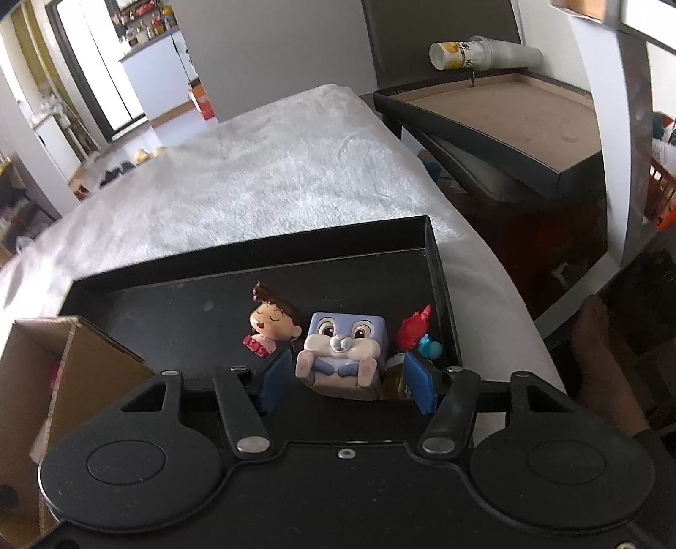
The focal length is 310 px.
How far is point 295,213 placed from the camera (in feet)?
0.943

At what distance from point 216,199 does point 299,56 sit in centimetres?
127.3

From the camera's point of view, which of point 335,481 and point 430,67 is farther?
point 430,67

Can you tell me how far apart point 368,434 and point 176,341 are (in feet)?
0.524

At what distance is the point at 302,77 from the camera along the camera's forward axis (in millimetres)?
1219

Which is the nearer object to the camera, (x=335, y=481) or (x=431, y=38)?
(x=335, y=481)

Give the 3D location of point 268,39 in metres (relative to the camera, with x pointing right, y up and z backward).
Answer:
(-0.359, 1.147, -1.018)

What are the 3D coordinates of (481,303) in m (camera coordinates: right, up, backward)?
(0.087, -0.005, -0.191)

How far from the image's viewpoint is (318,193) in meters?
0.298

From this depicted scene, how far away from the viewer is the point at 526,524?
0.035 metres

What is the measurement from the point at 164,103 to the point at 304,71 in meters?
2.292

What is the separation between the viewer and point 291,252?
22.8 cm

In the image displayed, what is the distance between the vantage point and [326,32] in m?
1.053

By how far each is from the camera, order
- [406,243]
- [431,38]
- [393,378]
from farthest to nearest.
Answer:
1. [431,38]
2. [406,243]
3. [393,378]

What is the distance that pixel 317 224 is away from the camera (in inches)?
10.70

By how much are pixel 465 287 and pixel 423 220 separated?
0.054 m

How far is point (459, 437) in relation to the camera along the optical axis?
0.062 m

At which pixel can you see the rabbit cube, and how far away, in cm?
(342, 355), 13.3 cm
